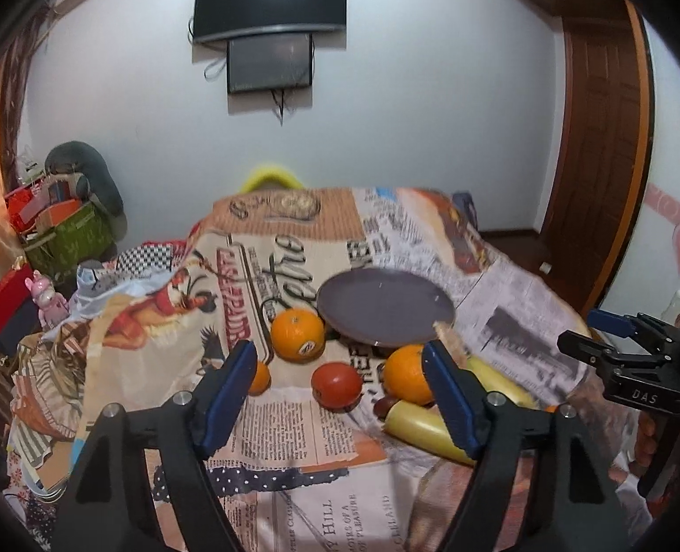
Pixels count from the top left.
Of the dark screen at (269, 64) and the tomato at (336, 383), which has the smaller depth?
tomato

What is the distance between the camera and pixel (362, 143), in centimeters? Number only.
130.5

Tell me the distance from the viewpoint to pixel (321, 134). Give it in centimeters. Number only.
123.8

